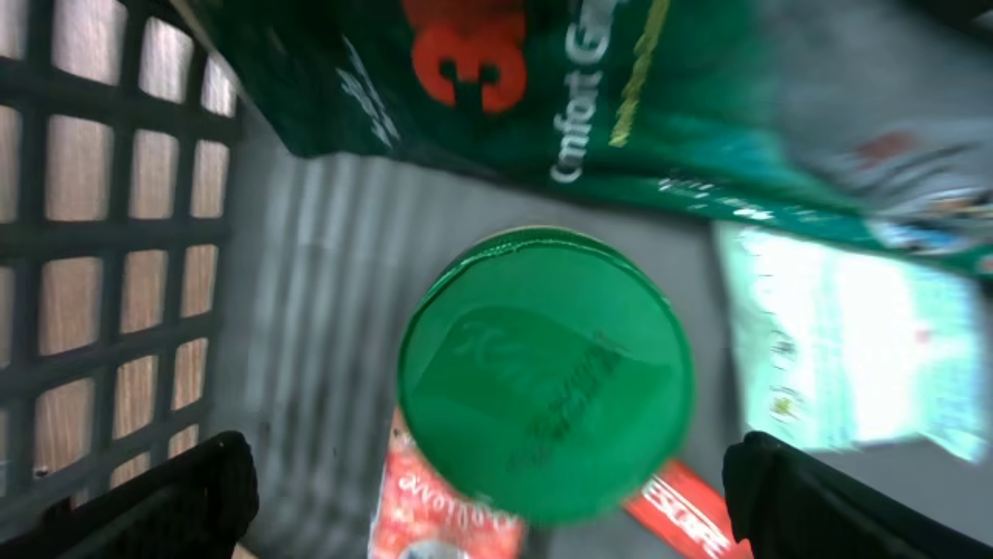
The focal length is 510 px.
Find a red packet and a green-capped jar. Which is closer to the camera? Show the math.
Red packet: pixel (677, 505), depth ≈ 19.0 cm
Green-capped jar: pixel (546, 382), depth ≈ 11.0 cm
Comparison: 11.0 < 19.0
Answer: green-capped jar
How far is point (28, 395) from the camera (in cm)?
12.4
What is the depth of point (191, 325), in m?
0.175
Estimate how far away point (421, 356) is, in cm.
11.2
